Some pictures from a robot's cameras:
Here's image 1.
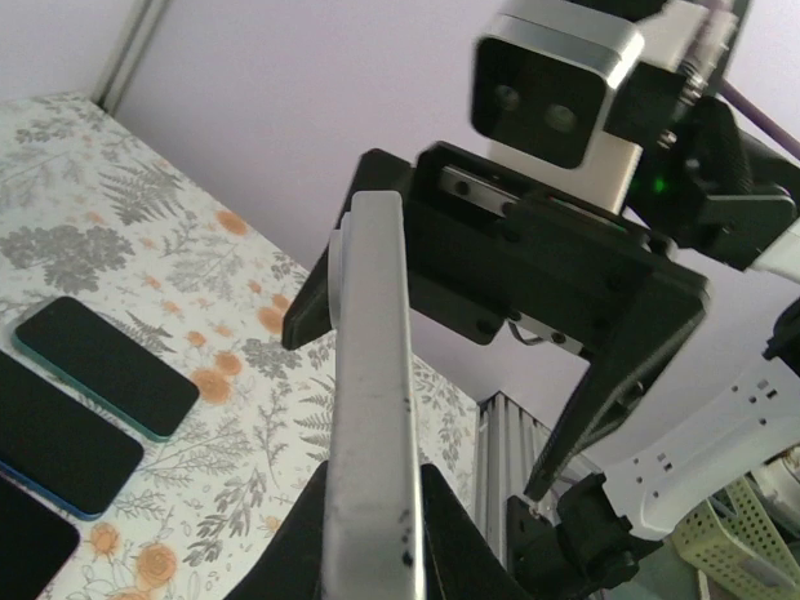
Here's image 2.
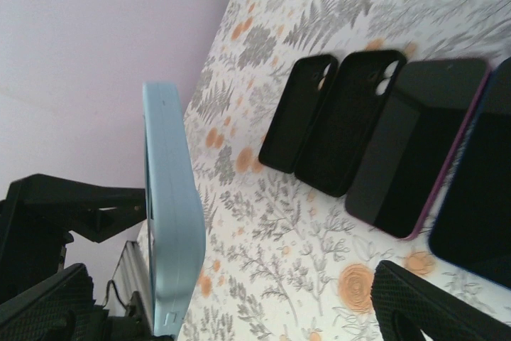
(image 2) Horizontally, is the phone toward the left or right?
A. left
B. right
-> B
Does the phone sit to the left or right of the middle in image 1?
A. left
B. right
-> A
